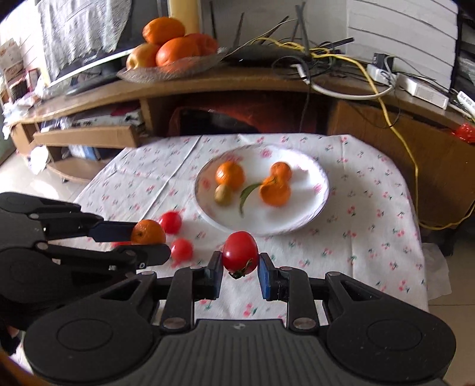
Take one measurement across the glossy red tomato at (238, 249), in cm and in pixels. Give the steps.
Real size ≈ 2.8 cm
Edges: (233, 233), (246, 274)
Apparent size = √((246 - 233)² + (274 - 233)²) = 43 px
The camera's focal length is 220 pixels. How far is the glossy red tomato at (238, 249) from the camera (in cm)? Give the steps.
Distance from the camera = focal length × real size / apparent size = 220 × 2.8 / 43 = 14.3 cm
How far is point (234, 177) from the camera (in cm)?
30.2
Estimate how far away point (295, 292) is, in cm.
7.6
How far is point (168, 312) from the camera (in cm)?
6.2
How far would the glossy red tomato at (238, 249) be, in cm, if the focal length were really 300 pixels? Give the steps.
Distance from the camera = focal length × real size / apparent size = 300 × 2.8 / 43 = 19.5 cm
